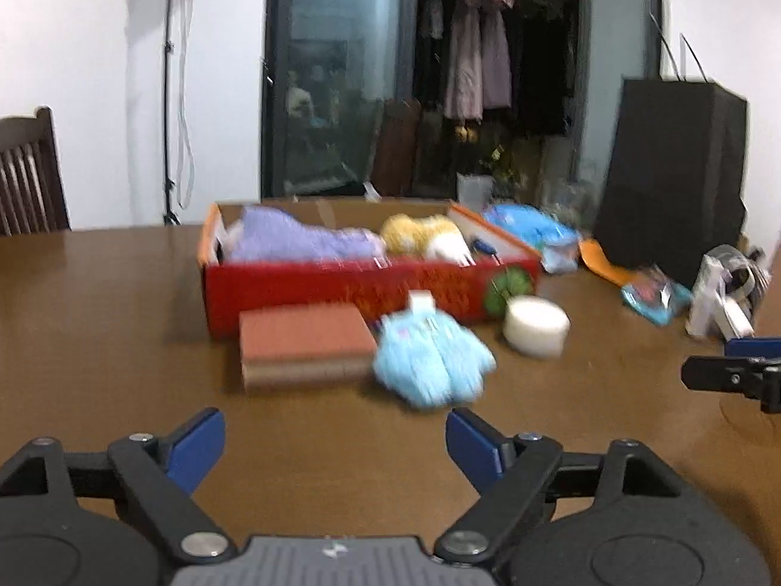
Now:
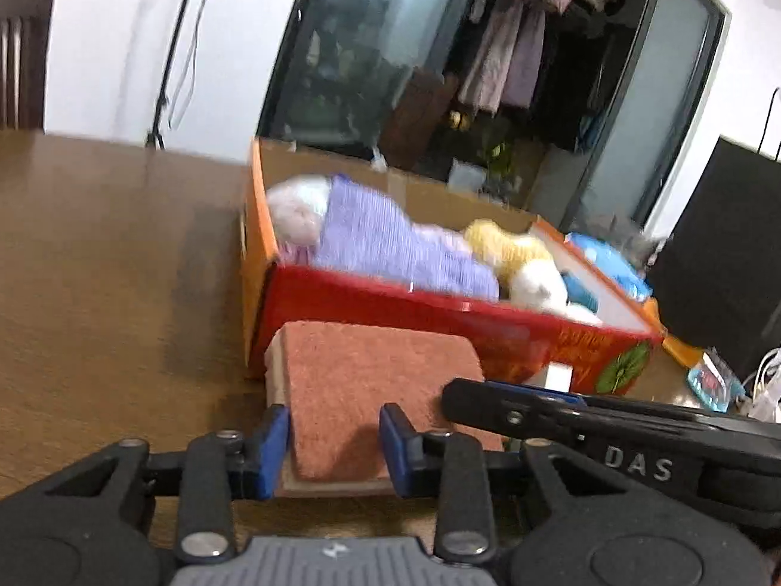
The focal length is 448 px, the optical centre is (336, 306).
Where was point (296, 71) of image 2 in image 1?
[282, 129]
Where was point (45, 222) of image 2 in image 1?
[84, 284]
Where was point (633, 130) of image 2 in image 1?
[608, 97]
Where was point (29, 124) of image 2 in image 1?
[58, 226]
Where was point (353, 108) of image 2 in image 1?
[345, 150]
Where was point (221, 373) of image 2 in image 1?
[193, 339]
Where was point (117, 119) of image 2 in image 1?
[133, 208]
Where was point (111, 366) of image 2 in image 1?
[130, 345]
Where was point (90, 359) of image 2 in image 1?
[118, 344]
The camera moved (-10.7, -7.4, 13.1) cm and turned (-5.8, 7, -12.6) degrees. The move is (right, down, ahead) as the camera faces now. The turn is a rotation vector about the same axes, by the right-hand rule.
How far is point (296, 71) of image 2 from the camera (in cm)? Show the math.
Match in image 1: (282, 129)
Lens distortion: too large to triangulate
Depth ≈ 162.6 cm
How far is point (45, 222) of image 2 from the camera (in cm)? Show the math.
Match in image 1: (84, 284)
Lens distortion: too large to triangulate
Depth ≈ 28.4 cm
